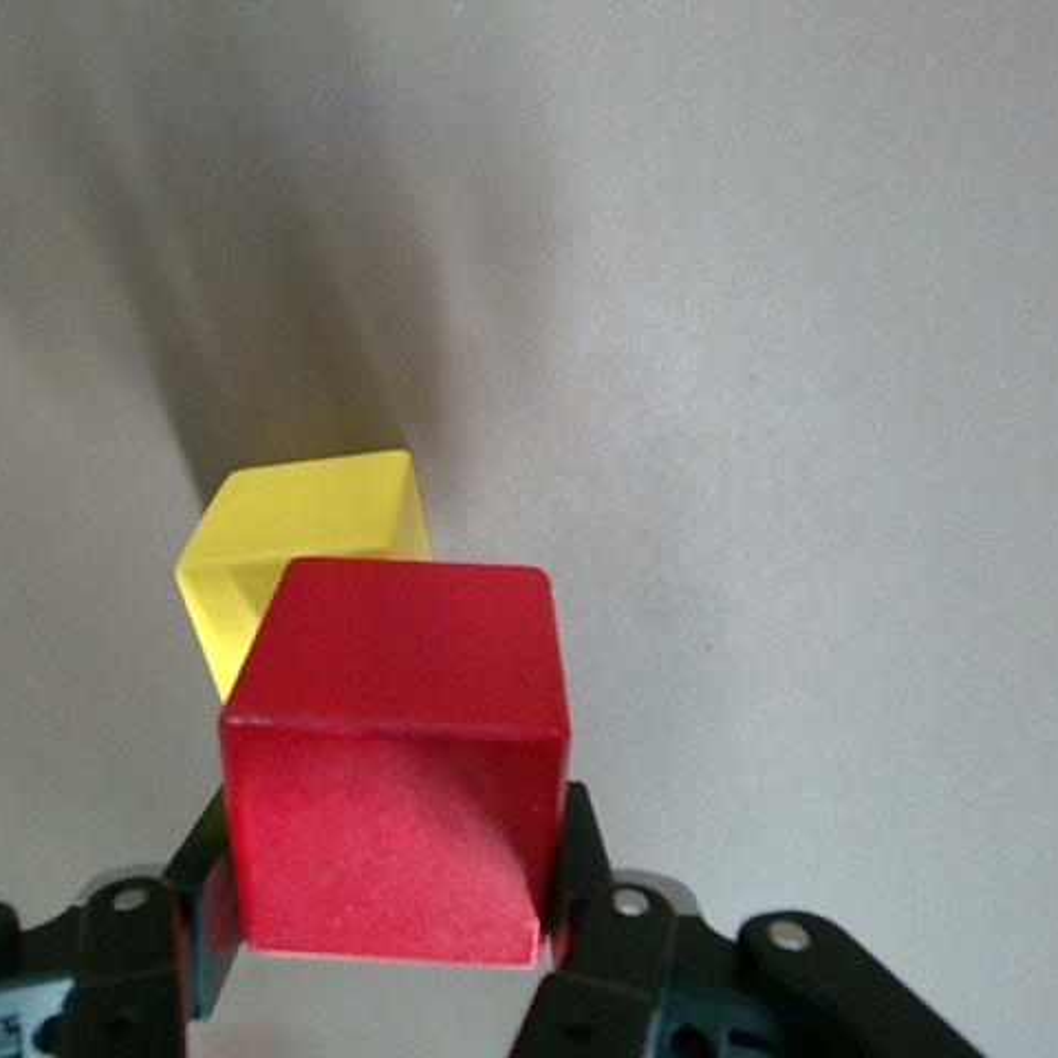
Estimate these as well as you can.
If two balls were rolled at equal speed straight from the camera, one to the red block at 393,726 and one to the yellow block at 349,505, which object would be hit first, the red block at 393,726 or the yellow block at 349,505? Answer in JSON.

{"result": "the red block"}

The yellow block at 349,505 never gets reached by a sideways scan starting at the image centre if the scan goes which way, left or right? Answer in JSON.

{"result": "right"}

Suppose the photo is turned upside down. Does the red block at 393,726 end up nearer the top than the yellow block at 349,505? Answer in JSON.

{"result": "yes"}

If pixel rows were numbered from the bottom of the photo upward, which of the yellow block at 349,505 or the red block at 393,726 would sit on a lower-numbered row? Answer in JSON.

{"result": "the red block"}

